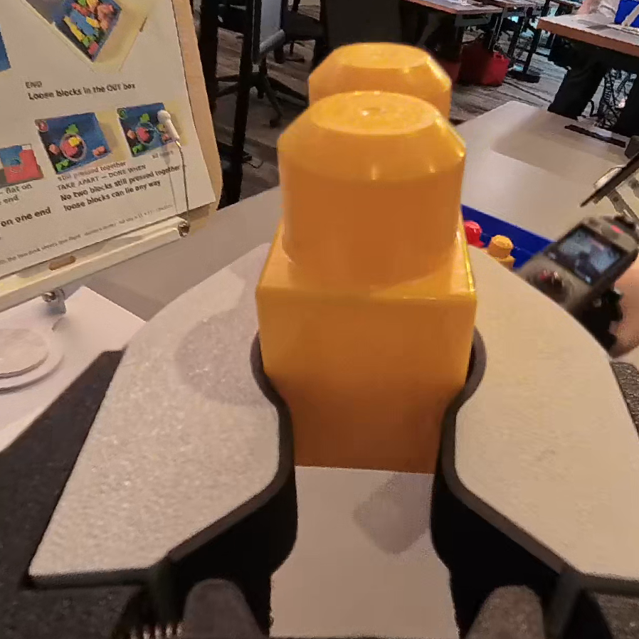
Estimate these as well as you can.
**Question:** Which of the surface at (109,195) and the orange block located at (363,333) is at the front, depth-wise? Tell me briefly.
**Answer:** The closer one is the orange block located at (363,333).

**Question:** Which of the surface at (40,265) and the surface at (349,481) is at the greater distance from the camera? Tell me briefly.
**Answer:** The surface at (349,481) is further away.

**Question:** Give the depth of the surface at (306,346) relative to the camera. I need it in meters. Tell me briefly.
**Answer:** Looks like 0.086 meters.

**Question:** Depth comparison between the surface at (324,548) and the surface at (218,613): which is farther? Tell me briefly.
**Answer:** That's the surface at (324,548).

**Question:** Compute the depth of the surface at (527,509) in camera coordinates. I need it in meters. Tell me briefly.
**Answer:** Maybe 0.069 meters.

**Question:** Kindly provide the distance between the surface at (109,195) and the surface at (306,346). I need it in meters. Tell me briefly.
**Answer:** It's about 0.389 meters.

